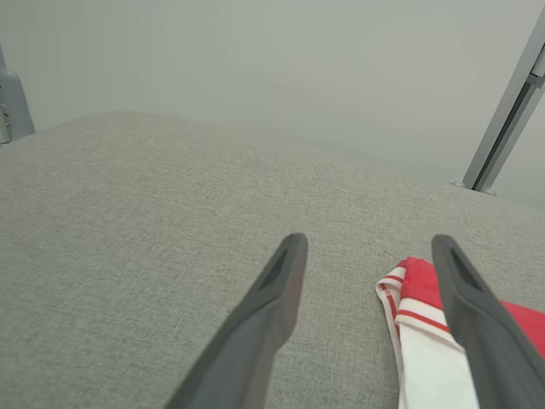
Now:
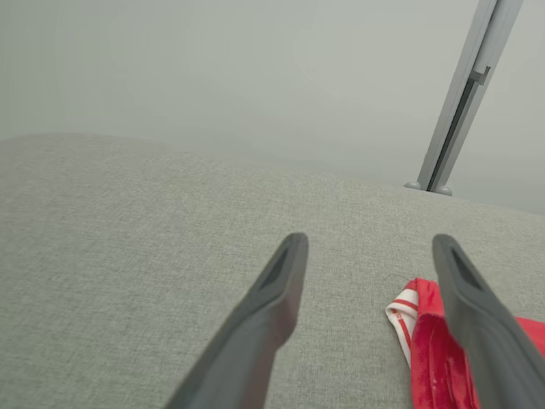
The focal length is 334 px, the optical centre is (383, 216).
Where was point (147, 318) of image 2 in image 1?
[241, 292]
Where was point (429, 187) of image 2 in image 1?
[474, 187]
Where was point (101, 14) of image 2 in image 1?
[175, 0]
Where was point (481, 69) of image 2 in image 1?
[539, 72]
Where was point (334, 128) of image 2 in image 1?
[386, 122]
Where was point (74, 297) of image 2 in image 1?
[174, 267]
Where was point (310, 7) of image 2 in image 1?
[375, 1]
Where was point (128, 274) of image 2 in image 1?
[219, 250]
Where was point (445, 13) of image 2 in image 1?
[510, 13]
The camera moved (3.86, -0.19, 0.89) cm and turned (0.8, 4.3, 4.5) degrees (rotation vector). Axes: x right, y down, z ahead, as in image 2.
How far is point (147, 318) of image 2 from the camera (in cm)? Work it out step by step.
Match in image 1: (241, 292)
Lens distortion: too large to triangulate
Estimated depth: about 19.4 cm
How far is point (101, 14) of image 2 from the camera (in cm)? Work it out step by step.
Match in image 1: (175, 0)
Lens distortion: too large to triangulate
Estimated depth: about 53.9 cm
